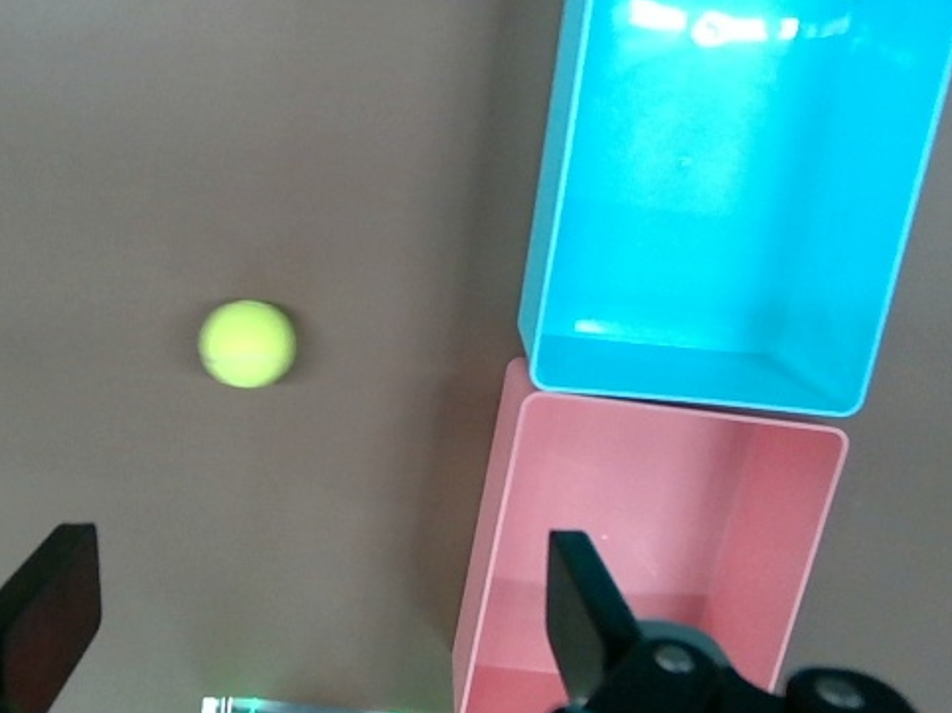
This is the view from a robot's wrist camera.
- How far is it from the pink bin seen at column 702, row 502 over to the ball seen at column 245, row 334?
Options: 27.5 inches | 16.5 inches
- 16.5 inches
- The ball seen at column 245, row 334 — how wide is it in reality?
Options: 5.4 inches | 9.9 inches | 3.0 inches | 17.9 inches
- 3.0 inches
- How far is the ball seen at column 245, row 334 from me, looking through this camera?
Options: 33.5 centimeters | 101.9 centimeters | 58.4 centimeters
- 58.4 centimeters
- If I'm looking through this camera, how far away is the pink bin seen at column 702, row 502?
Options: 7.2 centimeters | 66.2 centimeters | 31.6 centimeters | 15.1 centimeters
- 66.2 centimeters
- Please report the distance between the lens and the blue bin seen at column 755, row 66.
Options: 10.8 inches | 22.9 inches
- 22.9 inches
